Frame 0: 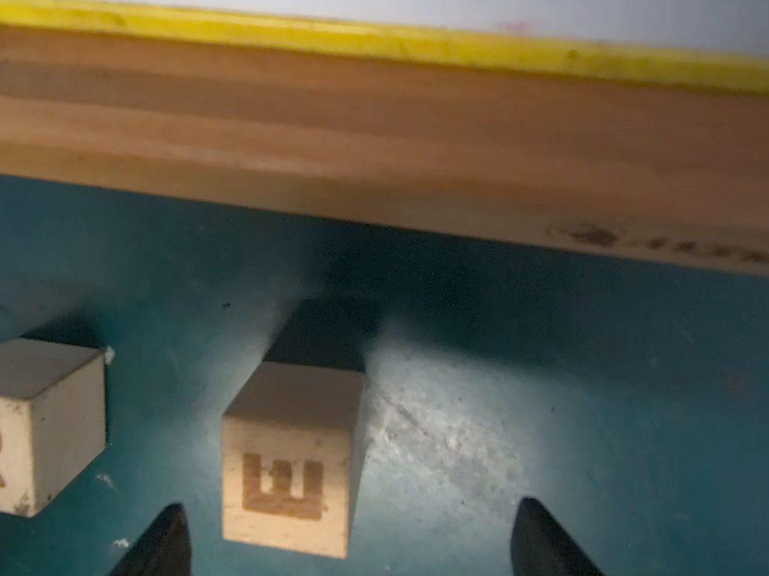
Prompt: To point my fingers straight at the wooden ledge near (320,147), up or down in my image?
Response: up

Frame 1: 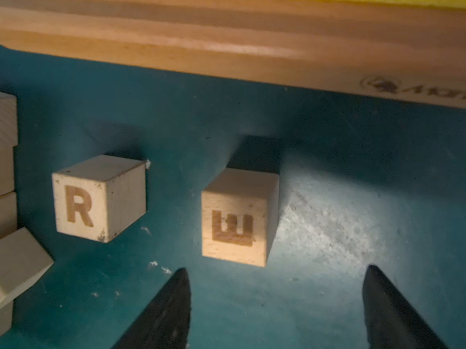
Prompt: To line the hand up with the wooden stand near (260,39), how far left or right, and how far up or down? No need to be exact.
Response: 0.00 meters left, then 0.08 meters up

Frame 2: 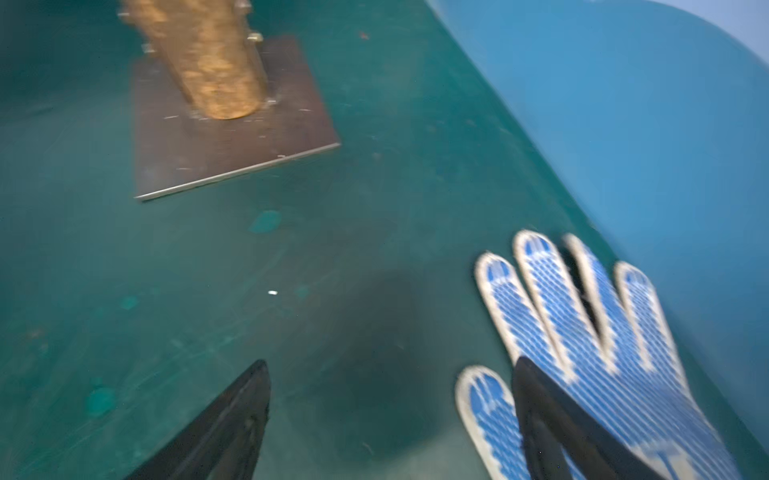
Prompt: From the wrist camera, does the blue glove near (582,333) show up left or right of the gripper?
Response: right

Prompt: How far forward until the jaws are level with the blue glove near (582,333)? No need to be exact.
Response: 0.07 meters

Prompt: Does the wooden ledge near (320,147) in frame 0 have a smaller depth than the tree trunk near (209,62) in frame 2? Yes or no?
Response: yes

